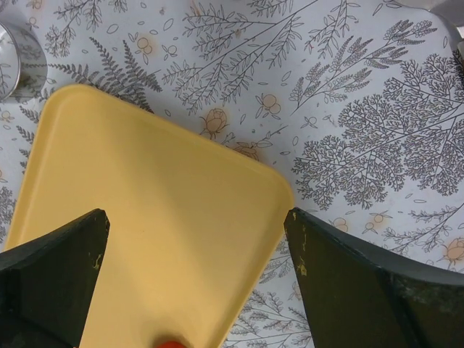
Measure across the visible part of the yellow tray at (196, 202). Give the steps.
Actual span ≈ 22.4 cm
Opposite edges: (21, 187), (250, 291)
Span in the image = sqrt((250 - 21)^2 + (291 - 187)^2) = 252 px
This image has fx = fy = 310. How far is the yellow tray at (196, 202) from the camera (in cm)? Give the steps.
Distance from the camera = focal length * actual span / span in the image = 310 * 22.4 / 252 = 27.6 cm
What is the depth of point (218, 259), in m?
0.277
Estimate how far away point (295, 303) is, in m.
0.280
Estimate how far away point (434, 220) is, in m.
0.248
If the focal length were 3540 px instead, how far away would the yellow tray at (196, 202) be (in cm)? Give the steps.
Distance from the camera = focal length * actual span / span in the image = 3540 * 22.4 / 252 = 314.7 cm
